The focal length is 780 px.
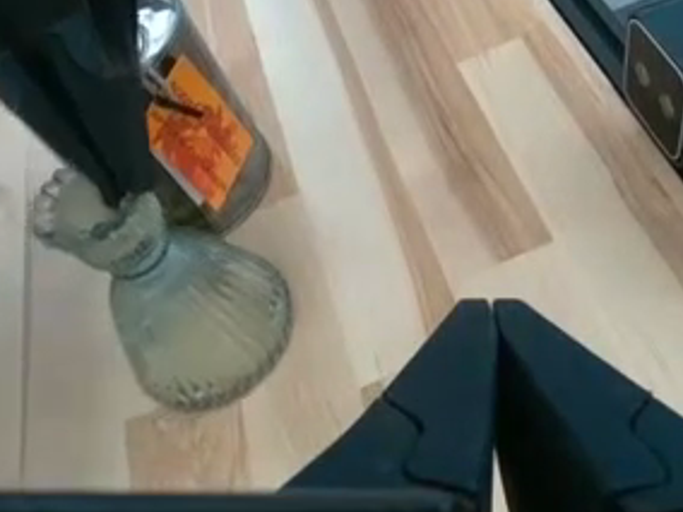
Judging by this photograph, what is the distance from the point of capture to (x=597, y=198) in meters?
0.303

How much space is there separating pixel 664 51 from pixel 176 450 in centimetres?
23.2

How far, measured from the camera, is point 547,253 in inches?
11.72

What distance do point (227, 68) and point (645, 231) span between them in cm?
24.5

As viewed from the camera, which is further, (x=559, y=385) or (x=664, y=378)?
(x=664, y=378)

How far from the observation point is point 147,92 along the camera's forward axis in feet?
0.944

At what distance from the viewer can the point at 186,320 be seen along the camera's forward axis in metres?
0.298

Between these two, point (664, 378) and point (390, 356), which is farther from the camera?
point (390, 356)

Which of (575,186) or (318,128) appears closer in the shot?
(575,186)

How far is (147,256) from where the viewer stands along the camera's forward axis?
283 millimetres

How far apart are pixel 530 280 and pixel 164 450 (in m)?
0.154

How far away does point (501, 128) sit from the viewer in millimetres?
340

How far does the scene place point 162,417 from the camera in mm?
318

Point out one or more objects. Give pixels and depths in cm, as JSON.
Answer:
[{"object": "orange label", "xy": [200, 150], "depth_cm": 31.1}]

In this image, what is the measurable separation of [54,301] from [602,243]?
0.246 meters

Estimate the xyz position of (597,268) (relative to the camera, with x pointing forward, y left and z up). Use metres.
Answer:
(0.287, -0.097, -0.005)

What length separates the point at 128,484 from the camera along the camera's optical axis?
0.306 metres

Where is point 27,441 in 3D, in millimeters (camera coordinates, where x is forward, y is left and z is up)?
(334, 126, -74)
